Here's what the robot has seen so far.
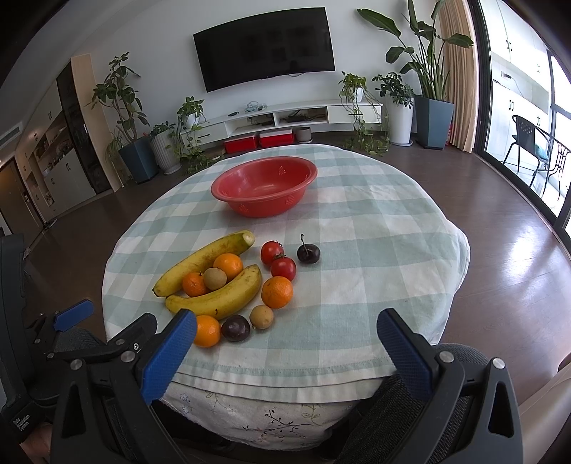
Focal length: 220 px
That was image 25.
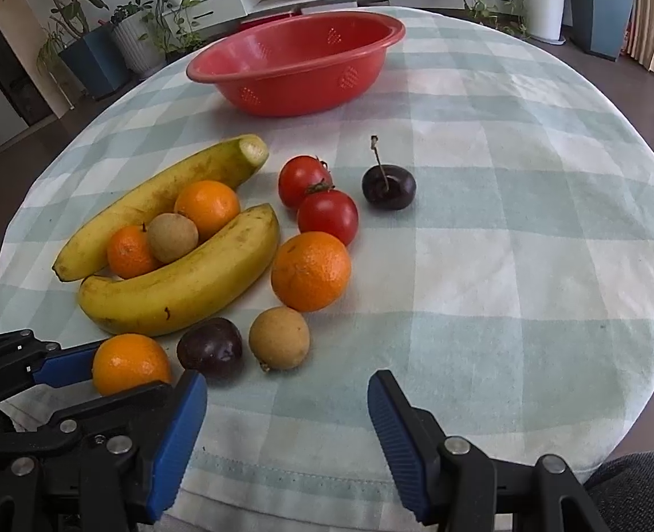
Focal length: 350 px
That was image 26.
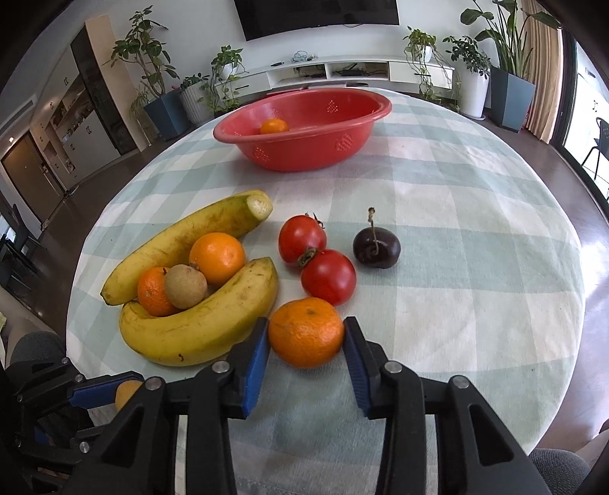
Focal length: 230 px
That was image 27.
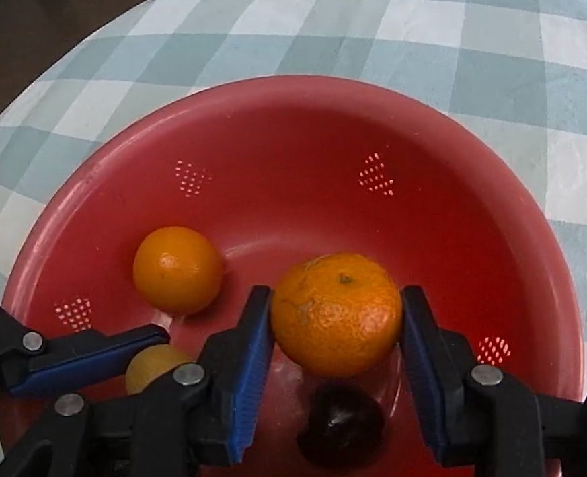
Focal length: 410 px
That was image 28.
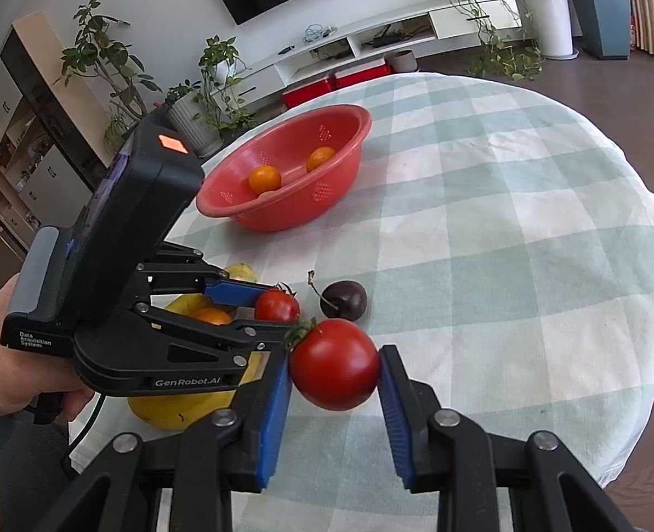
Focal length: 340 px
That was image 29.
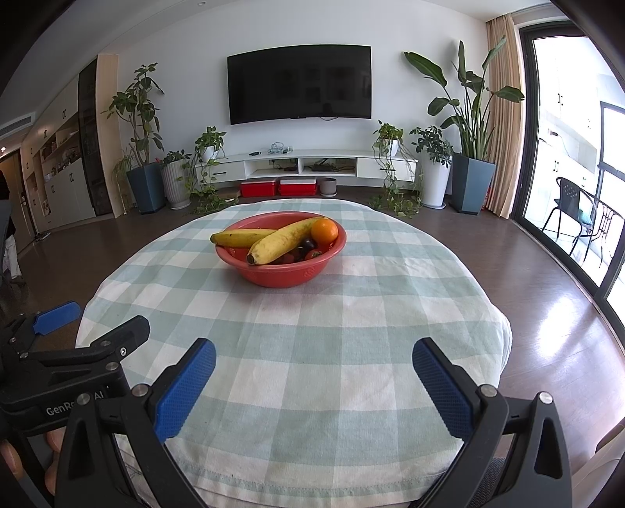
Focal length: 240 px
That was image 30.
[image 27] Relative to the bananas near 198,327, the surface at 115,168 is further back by 2.022 metres.
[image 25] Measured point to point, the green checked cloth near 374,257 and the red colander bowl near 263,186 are 0.284 metres apart.
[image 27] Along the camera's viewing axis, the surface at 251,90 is 1.554 metres out.
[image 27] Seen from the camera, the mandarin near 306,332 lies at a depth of 0.099 metres.
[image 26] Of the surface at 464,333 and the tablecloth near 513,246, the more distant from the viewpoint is the tablecloth near 513,246.
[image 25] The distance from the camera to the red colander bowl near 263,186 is 0.453 metres.
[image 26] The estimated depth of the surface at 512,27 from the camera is 1.386 metres.
